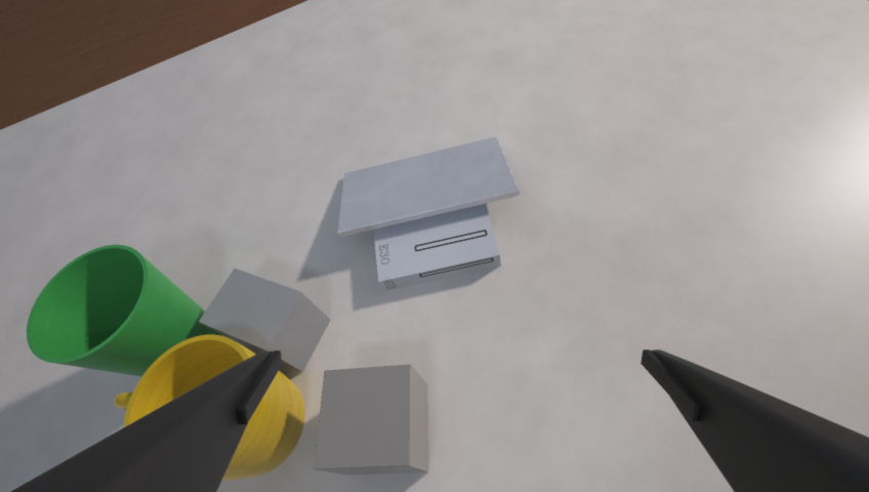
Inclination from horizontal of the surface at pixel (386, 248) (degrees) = 0 deg
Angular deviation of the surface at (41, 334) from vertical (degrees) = 7 deg
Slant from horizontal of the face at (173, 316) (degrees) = 83 deg
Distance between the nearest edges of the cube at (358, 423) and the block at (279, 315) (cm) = 5 centimeters
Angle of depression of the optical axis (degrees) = 58 deg
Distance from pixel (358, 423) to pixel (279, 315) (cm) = 11 centimeters
